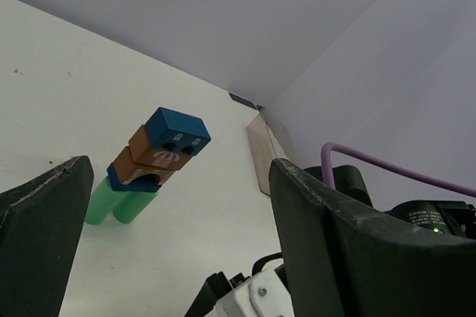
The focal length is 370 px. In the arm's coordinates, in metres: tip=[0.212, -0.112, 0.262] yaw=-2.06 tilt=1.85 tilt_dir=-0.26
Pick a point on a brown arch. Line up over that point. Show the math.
Brown arch: at (144, 166)
Spot straight below the gripper: below the image
Error right in the image ≈ 0.047 m
Error up in the image ≈ 0.180 m
Image right, in the arm's axes = (cos(yaw), sin(yaw)) = (cos(-2.06), sin(-2.06)) = (-0.470, -0.883)
Image up, in the arm's axes = (-sin(yaw), cos(yaw)) = (0.883, -0.470)
Move = error right × image right + error up × image up = 0.047 × (-0.470, -0.883) + 0.180 × (0.883, -0.470) = (0.137, -0.126) m
Goal = tip + move = (0.212, -0.112) + (0.137, -0.126) = (0.349, -0.238) m
Length of the move = √(0.137² + (-0.126)²) = 0.186 m
Lined up before moving (within 0.02 m)? 0.186 ≥ 0.02, so no
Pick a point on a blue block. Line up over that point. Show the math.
Blue block: at (177, 133)
Spot straight below the gripper: below the image
Error right in the image ≈ 0.047 m
Error up in the image ≈ 0.175 m
Image right, in the arm's axes = (cos(yaw), sin(yaw)) = (cos(-2.06), sin(-2.06)) = (-0.470, -0.883)
Image up, in the arm's axes = (-sin(yaw), cos(yaw)) = (0.883, -0.470)
Move = error right × image right + error up × image up = 0.047 × (-0.470, -0.883) + 0.175 × (0.883, -0.470) = (0.132, -0.124) m
Goal = tip + move = (0.212, -0.112) + (0.132, -0.124) = (0.344, -0.236) m
Length of the move = √(0.132² + (-0.124)²) = 0.181 m
Lined up before moving (within 0.02 m)? 0.181 ≥ 0.02, so no
